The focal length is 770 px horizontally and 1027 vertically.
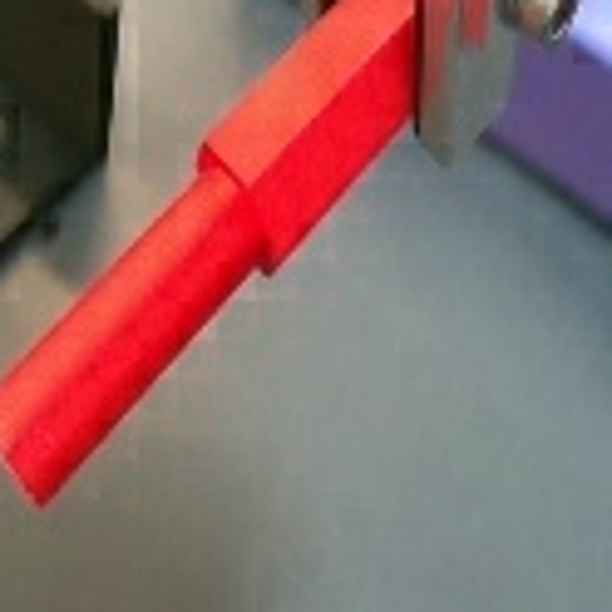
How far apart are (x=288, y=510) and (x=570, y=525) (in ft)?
0.30

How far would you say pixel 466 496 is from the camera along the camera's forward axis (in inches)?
9.30

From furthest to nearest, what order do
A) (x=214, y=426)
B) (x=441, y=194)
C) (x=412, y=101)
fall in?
(x=441, y=194)
(x=214, y=426)
(x=412, y=101)

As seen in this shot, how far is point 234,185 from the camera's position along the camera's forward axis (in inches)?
5.11

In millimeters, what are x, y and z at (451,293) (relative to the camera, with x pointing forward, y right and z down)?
(277, 53, -4)

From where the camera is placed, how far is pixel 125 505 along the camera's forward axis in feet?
0.68

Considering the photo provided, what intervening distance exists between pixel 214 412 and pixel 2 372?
5.8 cm

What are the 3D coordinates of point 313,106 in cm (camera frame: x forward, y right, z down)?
(13.0, 0.1, -2.6)

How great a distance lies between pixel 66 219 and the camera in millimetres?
249

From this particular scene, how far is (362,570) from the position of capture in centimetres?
21.6

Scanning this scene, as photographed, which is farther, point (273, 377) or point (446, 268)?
point (446, 268)

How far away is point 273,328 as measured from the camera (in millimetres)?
249

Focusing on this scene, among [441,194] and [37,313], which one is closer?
[37,313]

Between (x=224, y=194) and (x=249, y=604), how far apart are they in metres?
0.10

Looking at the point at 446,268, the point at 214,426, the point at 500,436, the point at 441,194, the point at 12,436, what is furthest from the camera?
the point at 441,194

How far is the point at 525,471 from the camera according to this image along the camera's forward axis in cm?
24.6

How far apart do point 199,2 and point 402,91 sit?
207 mm

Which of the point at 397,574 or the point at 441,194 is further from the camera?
the point at 441,194

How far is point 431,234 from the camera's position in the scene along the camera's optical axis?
29.0 cm

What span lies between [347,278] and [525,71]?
0.10 m

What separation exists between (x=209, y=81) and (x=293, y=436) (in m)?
0.12

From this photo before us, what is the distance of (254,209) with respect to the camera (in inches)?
5.11

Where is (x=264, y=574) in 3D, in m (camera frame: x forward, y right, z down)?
(0.208, -0.011, 0.053)
